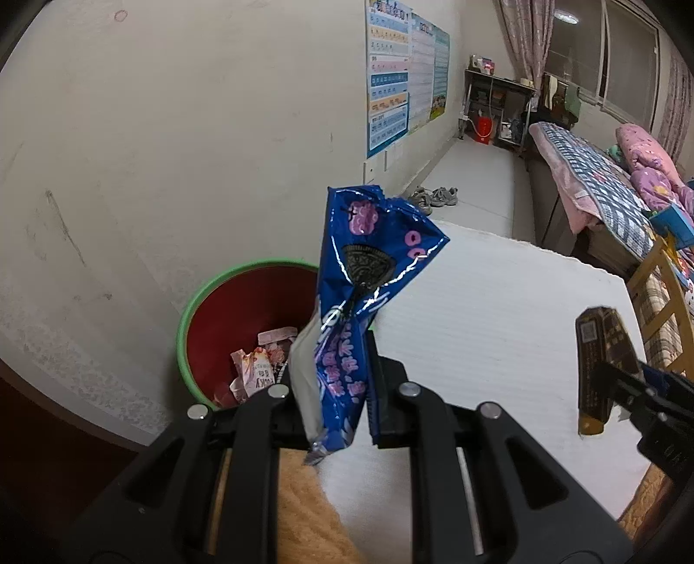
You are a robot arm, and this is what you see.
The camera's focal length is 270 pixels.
Euclidean distance the crumpled blue cookie wrapper at (368, 269) to the white desk at (499, 313):
315 mm
depth reading for the white desk at (499, 313):
329 mm
the crumpled blue cookie wrapper at (368, 269)/the spot at (238, 149) closer to camera:
the crumpled blue cookie wrapper at (368, 269)
range offset the spot at (240, 118) behind the spot at (195, 123):
66 mm
depth at the spot at (162, 372):
398 mm
3D distance between the spot at (162, 372) and the spot at (195, 123):
445 mm
the spot at (384, 232) camera depth:
107 mm
estimated 3D distance, the spot at (195, 88) to the spot at (240, 118):
108 mm
